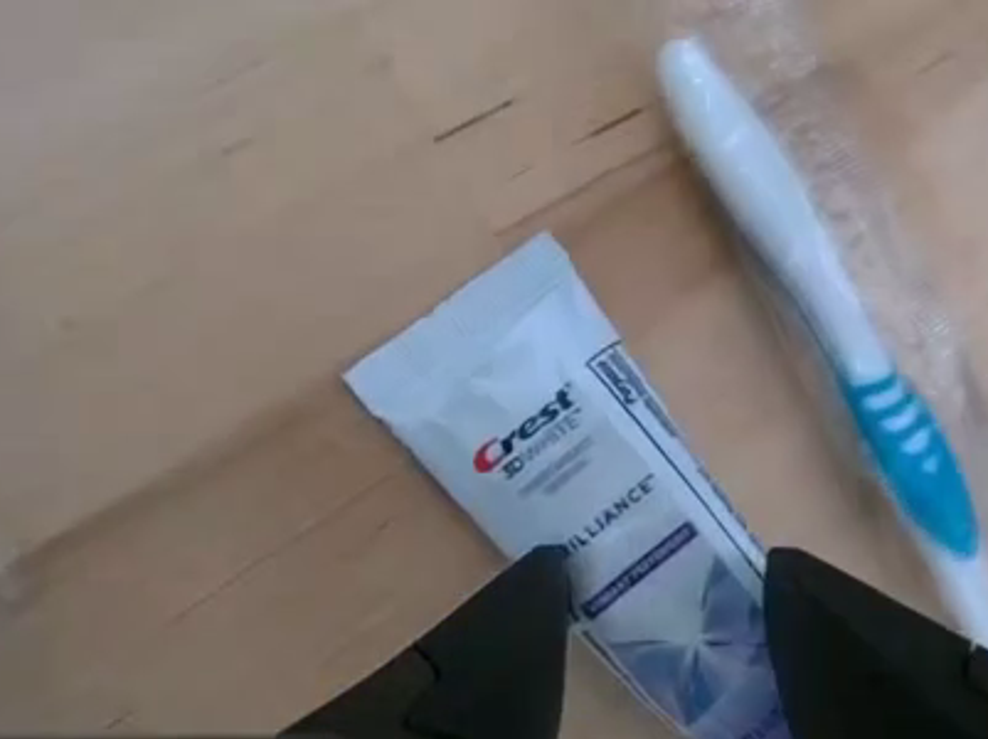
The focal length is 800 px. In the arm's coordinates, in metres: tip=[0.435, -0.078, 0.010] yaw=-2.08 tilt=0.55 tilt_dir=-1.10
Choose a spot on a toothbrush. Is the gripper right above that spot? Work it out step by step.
Toothbrush: at (742, 158)
Going straight down, the gripper lands at: (660, 587)
Gap right in the image ≈ 0.014 m
Gap up in the image ≈ 0.065 m
Image right, in the arm's axes = (cos(yaw), sin(yaw)) = (cos(-2.08), sin(-2.08)) = (-0.487, -0.873)
Image up, in the arm's axes = (-sin(yaw), cos(yaw)) = (0.873, -0.487)
Move = gap right × image right + gap up × image up = 0.014 × (-0.487, -0.873) + 0.065 × (0.873, -0.487) = (0.050, -0.044) m
Goal = tip + move = (0.435, -0.078) + (0.050, -0.044) = (0.485, -0.122) m
Length of the move = √(0.050² + (-0.044)²) = 0.067 m
Lined up (within 0.02 m)? 0.067 ≥ 0.02, so no
